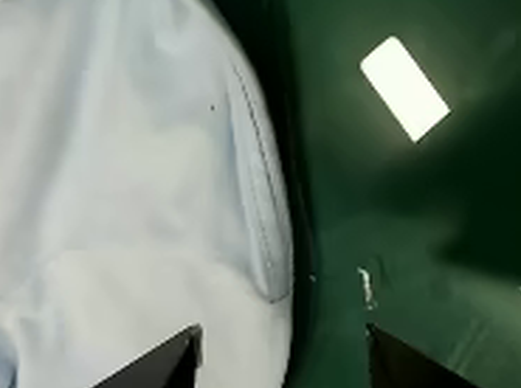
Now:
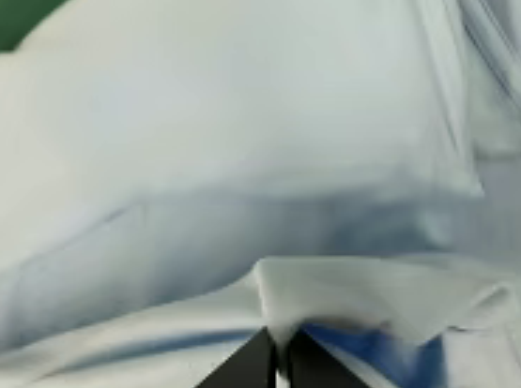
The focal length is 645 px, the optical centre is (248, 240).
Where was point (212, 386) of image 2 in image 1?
on the gripper
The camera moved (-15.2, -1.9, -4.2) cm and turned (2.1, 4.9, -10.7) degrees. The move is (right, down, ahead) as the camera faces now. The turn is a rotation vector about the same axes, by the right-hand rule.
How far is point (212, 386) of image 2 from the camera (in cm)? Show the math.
Same point in image 1: it moves with the camera, so can't triangulate
Depth ≈ 12.8 cm
